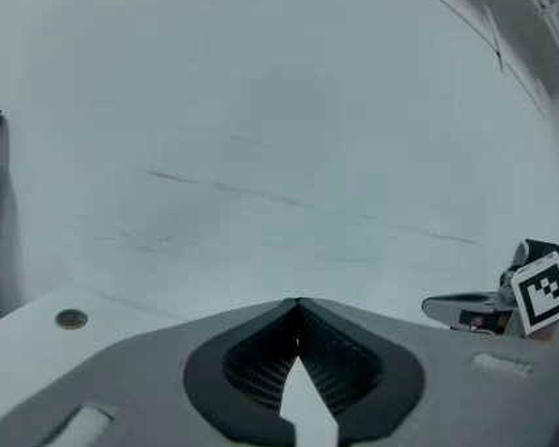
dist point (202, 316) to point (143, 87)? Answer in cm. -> ~54.8 cm
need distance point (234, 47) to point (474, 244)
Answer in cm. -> ~99.0 cm
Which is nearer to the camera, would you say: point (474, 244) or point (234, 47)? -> point (234, 47)
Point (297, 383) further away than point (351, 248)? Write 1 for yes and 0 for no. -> 0
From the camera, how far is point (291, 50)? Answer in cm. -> ~37.8 cm
